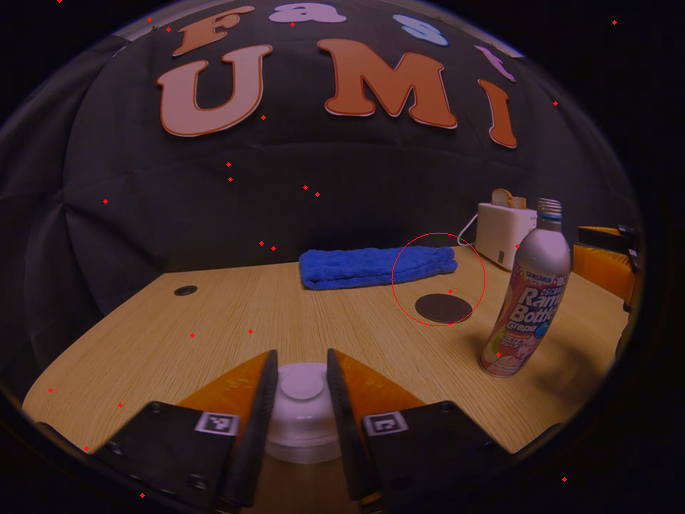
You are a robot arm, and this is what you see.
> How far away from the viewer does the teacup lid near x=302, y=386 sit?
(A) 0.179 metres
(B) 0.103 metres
(B) 0.103 metres
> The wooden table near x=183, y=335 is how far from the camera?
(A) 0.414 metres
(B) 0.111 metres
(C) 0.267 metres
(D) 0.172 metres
(C) 0.267 metres
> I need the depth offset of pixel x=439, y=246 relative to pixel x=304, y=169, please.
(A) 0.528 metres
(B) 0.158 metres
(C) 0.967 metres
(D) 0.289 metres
(B) 0.158 metres
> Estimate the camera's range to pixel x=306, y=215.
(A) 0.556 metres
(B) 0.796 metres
(A) 0.556 metres
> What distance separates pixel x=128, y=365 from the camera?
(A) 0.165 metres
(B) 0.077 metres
(A) 0.165 metres
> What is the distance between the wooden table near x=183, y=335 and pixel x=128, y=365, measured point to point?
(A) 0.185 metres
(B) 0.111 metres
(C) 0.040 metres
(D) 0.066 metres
(B) 0.111 metres
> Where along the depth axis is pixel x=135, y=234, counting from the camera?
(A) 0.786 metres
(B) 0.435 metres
(B) 0.435 metres
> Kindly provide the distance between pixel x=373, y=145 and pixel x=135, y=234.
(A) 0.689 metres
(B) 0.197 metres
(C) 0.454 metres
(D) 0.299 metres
(A) 0.689 metres
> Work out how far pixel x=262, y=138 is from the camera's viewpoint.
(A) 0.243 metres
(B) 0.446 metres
(B) 0.446 metres
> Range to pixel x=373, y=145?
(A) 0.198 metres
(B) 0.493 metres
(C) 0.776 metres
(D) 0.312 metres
(B) 0.493 metres
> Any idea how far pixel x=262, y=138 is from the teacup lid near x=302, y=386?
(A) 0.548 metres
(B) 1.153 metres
(A) 0.548 metres
